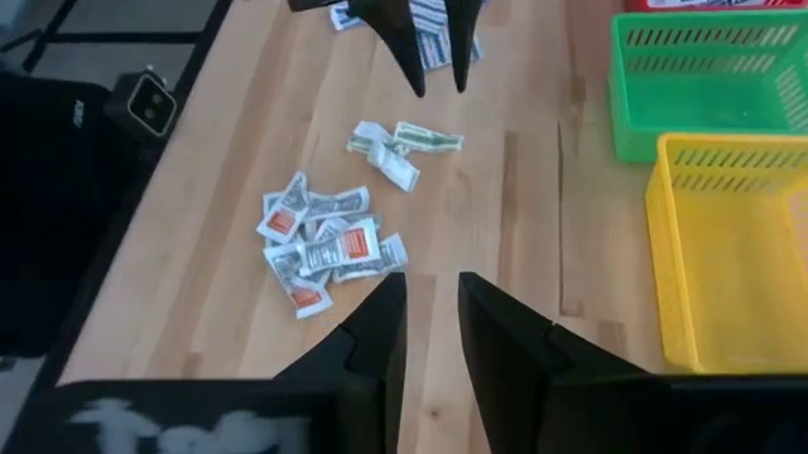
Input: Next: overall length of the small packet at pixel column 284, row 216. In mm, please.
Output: 53 mm
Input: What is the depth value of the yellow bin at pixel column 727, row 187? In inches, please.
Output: 11.5 in
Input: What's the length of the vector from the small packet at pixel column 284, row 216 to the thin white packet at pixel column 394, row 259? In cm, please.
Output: 9.9 cm
